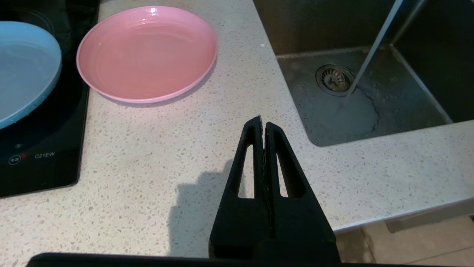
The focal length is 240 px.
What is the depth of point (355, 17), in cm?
64.3
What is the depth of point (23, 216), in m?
0.25
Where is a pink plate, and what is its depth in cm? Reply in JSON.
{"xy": [147, 52], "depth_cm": 37.7}
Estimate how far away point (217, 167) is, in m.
0.29
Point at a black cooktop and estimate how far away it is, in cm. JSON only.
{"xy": [41, 156], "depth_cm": 28.1}
